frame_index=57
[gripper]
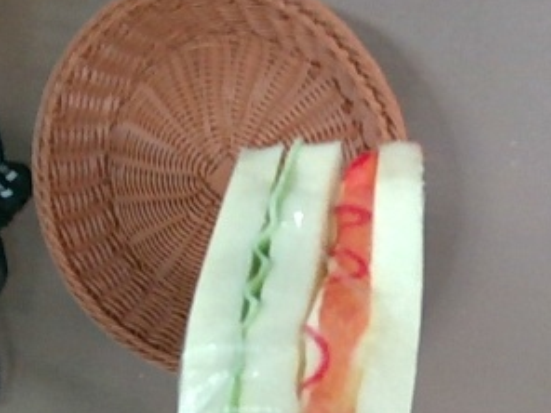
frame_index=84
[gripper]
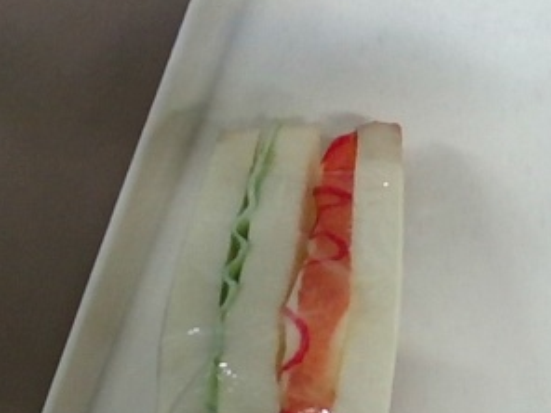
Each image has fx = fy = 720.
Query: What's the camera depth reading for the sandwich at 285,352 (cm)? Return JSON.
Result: {"result_cm": 14.6}
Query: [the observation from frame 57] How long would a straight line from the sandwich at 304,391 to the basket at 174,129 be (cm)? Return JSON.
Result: {"result_cm": 43.6}
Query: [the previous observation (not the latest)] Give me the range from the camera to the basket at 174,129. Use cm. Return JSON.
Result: {"result_cm": 56.7}
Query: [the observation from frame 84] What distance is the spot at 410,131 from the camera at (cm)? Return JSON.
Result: {"result_cm": 20.1}
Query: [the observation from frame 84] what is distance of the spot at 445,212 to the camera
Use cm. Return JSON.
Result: {"result_cm": 20.4}
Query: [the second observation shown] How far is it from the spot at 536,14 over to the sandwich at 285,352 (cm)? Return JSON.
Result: {"result_cm": 11.3}
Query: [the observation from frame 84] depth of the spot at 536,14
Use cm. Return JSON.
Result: {"result_cm": 18.9}
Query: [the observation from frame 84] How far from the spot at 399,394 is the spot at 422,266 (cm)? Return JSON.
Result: {"result_cm": 4.3}
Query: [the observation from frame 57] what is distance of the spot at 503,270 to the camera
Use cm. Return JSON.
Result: {"result_cm": 50.7}
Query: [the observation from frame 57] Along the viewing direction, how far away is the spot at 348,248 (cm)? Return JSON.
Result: {"result_cm": 17.4}
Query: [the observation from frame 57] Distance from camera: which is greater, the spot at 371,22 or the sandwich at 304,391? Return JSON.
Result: {"result": "spot at 371,22"}
